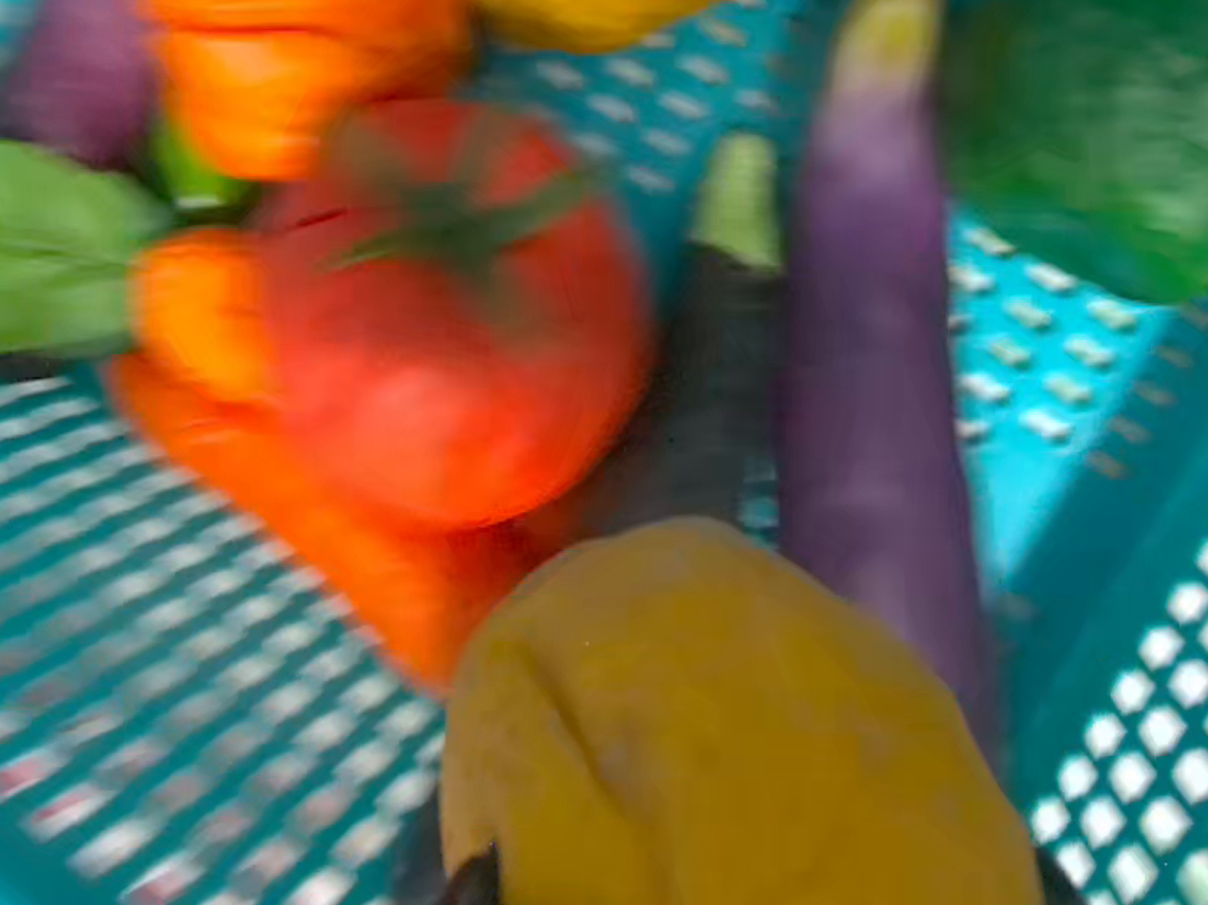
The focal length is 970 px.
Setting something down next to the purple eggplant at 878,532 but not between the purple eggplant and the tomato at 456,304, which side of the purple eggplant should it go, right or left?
right
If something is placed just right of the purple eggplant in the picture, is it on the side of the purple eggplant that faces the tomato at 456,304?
no
